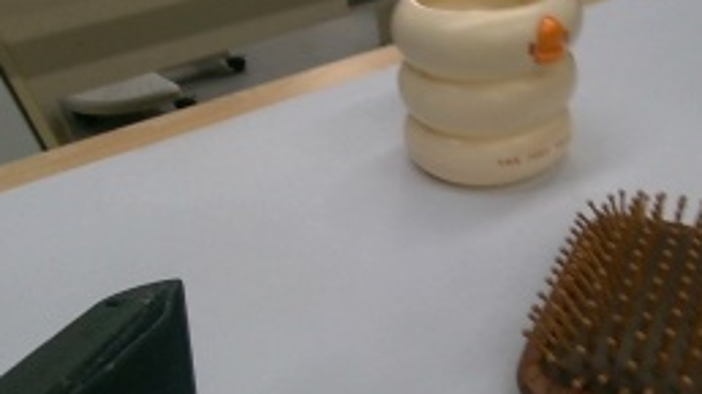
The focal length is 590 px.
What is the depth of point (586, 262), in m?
0.25
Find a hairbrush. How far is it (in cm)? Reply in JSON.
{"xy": [627, 376], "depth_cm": 20.8}
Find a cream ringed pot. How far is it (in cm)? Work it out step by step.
Pixel: (485, 23)
Opposite edges: (393, 24), (578, 24)
Span in the image = 578 - 393 = 185 px
Actual span ≈ 9.5 cm
Distance from the camera = focal length * actual span / span in the image = 590 * 9.5 / 185 = 30.3 cm
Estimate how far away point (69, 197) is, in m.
0.39
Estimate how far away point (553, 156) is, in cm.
33.7
